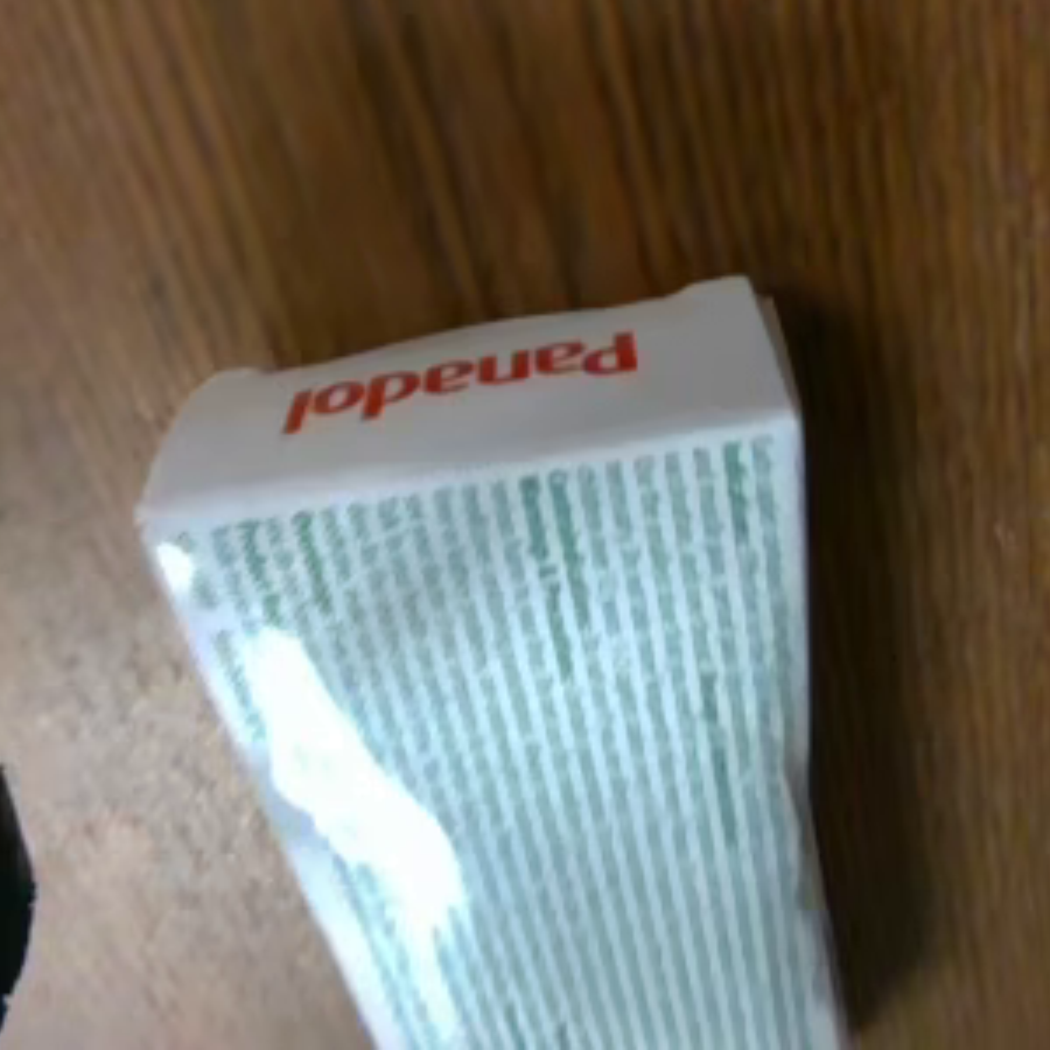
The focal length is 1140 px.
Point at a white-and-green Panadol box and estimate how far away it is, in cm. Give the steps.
Pixel: (477, 523)
Edge pixels: (215, 697), (805, 660)
Size in pixels = √((805 - 215)² + (697 - 660)²) = 591 px
Actual size ≈ 4.8 cm
Depth = focal length · actual size / size in pixels = 1140 · 4.8 / 591 = 9.3 cm
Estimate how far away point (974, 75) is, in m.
0.099
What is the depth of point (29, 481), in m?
0.117
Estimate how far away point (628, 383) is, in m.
0.086
